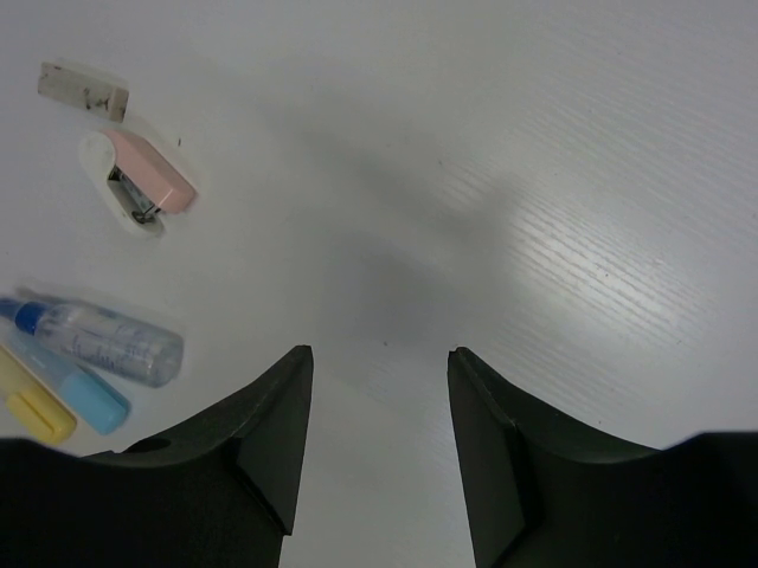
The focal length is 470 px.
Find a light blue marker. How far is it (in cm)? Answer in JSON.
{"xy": [74, 391], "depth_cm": 31.1}
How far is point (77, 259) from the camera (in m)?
0.312
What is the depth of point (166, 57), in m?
0.278
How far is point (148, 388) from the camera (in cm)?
31.5
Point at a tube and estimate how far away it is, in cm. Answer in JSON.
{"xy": [101, 337], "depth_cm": 29.1}
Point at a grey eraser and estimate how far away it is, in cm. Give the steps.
Location: (81, 90)
Opposite edges: (76, 107), (90, 70)
Span in pixels = sqrt((90 - 76)^2 + (107 - 70)^2) = 40 px
True span: about 2.6 cm
Depth = focal length * true span / span in pixels = 470 * 2.6 / 40 = 30.6 cm
